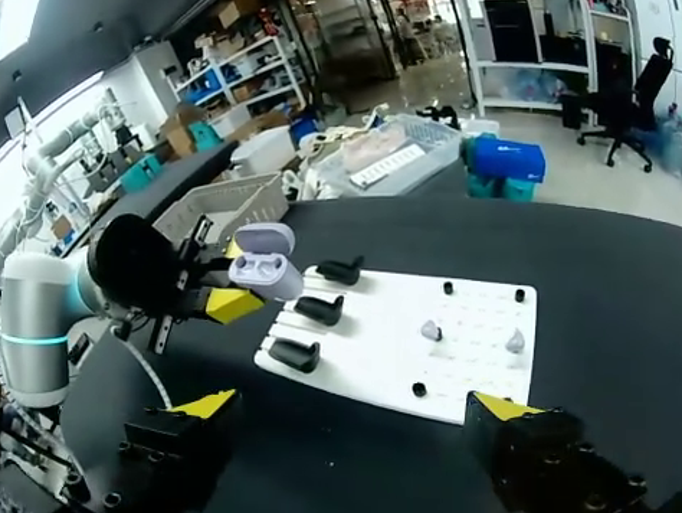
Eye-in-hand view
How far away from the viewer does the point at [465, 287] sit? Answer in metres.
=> 0.316 m
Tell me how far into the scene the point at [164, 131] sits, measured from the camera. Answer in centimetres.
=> 304.6 cm
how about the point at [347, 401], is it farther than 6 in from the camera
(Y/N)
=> Y
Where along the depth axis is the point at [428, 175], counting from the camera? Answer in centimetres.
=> 75.2 cm
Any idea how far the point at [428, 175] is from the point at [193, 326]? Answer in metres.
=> 0.646 m
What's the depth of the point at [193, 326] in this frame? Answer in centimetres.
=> 44.0 cm
